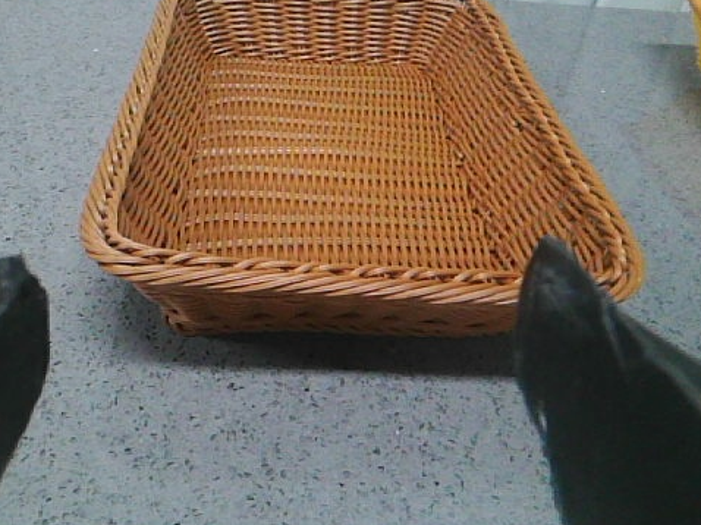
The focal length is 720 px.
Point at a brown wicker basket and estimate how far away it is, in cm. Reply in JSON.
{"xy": [338, 153], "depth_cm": 45.9}
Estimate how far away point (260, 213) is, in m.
0.401
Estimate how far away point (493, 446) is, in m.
0.301
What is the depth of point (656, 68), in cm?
63.5
